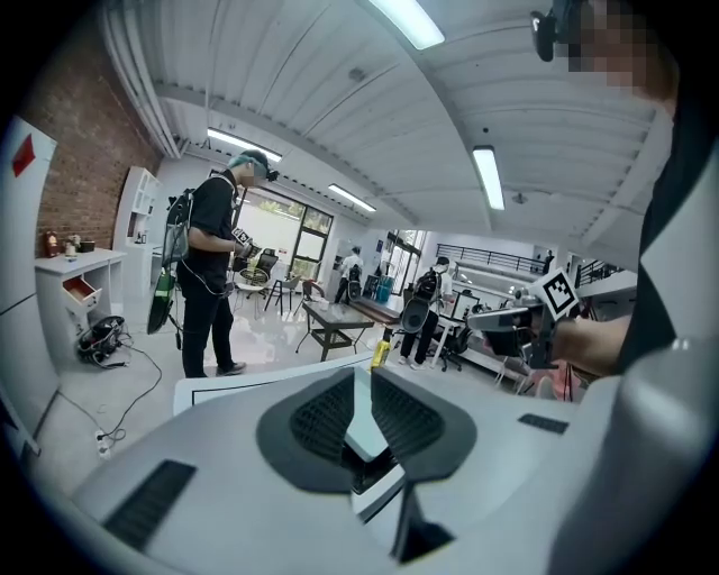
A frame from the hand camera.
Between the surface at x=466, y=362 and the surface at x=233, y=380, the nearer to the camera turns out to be the surface at x=233, y=380.
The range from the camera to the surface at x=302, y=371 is 0.52m.
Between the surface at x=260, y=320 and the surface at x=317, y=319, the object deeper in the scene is the surface at x=260, y=320.
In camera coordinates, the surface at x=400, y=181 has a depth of 2.66m.
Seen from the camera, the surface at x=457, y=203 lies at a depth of 2.71m.
